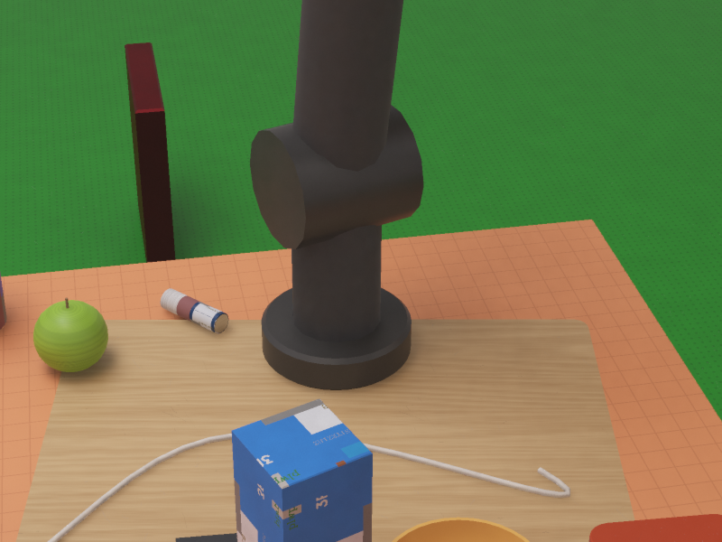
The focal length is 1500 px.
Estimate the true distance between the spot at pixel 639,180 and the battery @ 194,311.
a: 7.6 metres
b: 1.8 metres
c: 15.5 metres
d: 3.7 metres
b
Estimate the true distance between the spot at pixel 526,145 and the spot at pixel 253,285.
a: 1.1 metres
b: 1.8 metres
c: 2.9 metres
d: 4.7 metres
b
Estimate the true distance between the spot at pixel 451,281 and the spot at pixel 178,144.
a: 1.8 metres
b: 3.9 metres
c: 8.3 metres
a
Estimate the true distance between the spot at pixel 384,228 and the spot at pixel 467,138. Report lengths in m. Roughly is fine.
0.4 metres
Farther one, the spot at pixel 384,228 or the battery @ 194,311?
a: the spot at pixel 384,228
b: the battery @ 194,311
a
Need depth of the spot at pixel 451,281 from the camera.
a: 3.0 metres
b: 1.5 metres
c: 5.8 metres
b
